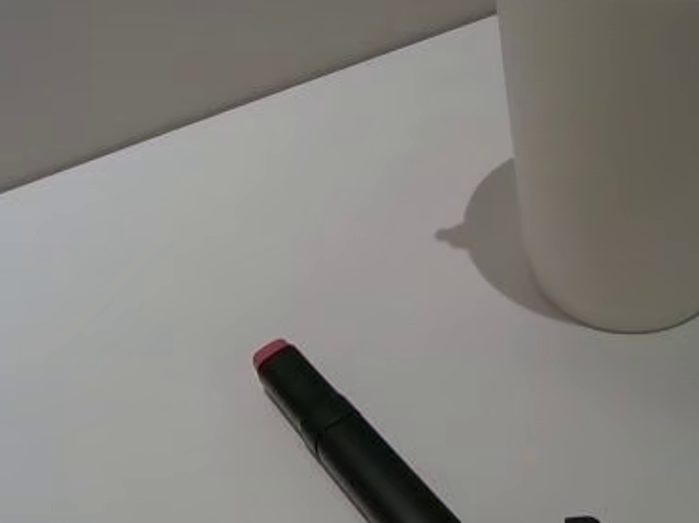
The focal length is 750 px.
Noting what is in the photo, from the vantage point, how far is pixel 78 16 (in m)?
0.288

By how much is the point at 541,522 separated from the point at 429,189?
0.137 m

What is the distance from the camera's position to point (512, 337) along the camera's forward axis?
22.2cm

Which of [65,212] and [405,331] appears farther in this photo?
[65,212]

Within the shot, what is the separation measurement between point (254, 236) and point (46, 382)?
0.272 feet

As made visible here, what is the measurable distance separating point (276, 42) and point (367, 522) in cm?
21.6

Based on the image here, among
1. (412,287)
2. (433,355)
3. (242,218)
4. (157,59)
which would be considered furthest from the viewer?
(157,59)

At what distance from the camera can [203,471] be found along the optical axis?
20.4 centimetres

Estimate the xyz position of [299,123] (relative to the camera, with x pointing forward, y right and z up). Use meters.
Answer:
(0.317, -0.020, 0.057)

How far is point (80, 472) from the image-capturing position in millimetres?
209

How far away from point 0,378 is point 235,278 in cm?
7.8

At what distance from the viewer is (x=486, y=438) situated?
196 millimetres

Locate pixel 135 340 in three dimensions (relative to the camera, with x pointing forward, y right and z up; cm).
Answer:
(24.2, -6.8, -2.5)

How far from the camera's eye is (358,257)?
25.6cm

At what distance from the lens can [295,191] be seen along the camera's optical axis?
28.6 cm

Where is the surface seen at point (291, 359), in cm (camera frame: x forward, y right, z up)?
(20.9, -1.6, -2.8)

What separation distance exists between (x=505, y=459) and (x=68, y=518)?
116mm

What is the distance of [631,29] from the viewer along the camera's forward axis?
5.68 inches

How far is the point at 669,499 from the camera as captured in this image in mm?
174

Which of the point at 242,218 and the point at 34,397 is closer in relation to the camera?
the point at 34,397

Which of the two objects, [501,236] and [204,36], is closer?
[501,236]

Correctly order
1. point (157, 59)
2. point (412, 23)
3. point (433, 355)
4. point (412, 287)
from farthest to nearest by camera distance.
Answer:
point (412, 23) > point (157, 59) > point (412, 287) > point (433, 355)

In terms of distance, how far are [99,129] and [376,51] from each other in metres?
0.127
